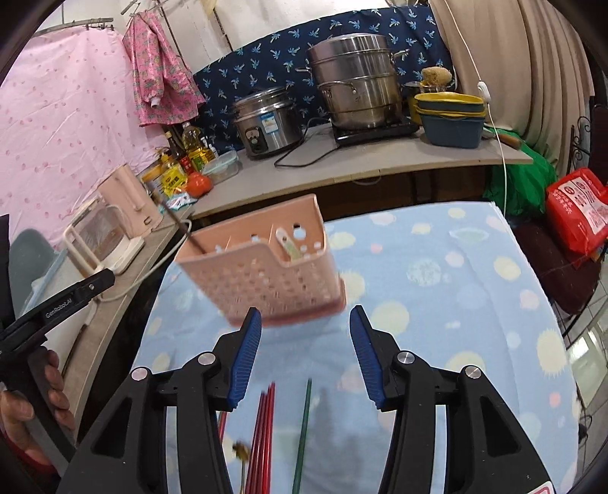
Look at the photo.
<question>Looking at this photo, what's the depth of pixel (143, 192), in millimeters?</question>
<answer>~582 mm.</answer>
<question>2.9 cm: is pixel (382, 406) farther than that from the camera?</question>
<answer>Yes.</answer>
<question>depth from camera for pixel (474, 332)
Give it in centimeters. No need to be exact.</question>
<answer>~22 cm.</answer>
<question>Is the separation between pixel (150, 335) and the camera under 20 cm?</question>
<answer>No.</answer>
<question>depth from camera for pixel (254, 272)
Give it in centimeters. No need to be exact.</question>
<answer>~26 cm.</answer>
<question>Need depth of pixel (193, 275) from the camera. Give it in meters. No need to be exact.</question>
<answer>~0.28 m.</answer>
